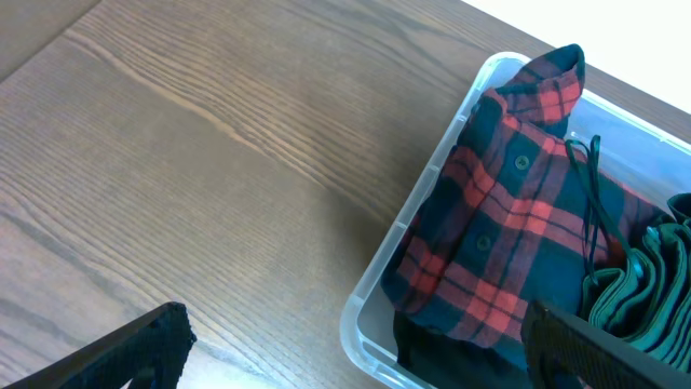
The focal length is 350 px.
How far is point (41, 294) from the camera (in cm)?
31.8
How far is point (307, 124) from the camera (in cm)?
40.6
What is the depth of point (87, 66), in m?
0.404
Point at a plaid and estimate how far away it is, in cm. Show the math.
Position in the image: (492, 250)
Opposite edges: (447, 157), (582, 231)
Size in pixels = √((582 - 447)² + (231 - 157)²) = 154 px
Real size ≈ 11.4 cm
Depth = focal length × real size / size in pixels = 350 × 11.4 / 154 = 25.9 cm
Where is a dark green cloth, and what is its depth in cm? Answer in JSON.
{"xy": [637, 304], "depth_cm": 23.3}
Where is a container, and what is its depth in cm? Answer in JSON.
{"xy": [644, 156], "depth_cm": 29.5}
